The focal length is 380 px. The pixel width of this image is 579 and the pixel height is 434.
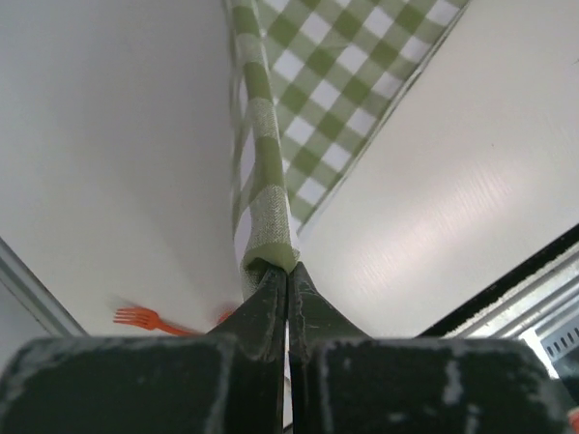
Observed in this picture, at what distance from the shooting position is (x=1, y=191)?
0.40 m

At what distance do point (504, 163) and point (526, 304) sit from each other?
18.9cm

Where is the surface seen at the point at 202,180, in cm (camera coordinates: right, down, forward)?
(-9.7, -4.1, 42.1)

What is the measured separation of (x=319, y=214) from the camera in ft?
1.44

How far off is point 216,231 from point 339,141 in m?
0.17

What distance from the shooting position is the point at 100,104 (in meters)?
0.40

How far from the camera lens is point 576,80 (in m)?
0.44

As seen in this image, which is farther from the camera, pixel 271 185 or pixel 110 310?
pixel 110 310

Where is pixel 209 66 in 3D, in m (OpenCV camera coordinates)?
(-0.086, -0.161, 0.403)

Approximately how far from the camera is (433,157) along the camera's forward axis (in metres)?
0.44

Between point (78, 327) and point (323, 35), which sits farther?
point (78, 327)

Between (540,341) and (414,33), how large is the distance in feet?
1.40

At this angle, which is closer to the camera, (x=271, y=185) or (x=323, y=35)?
(x=271, y=185)

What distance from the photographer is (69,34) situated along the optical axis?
1.268 ft

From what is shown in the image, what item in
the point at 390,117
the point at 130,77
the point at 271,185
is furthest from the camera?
the point at 390,117

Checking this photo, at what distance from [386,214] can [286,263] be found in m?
0.33

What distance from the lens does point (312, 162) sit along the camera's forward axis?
1.406ft

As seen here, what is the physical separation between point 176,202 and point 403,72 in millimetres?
293

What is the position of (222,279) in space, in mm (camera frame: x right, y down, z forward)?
(-78, 74, 441)

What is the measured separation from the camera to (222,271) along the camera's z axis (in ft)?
1.44

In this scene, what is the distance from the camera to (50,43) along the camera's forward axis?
387 millimetres

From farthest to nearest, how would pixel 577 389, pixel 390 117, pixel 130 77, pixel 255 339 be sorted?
pixel 577 389 → pixel 390 117 → pixel 130 77 → pixel 255 339

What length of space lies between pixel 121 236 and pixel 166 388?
16.93 inches
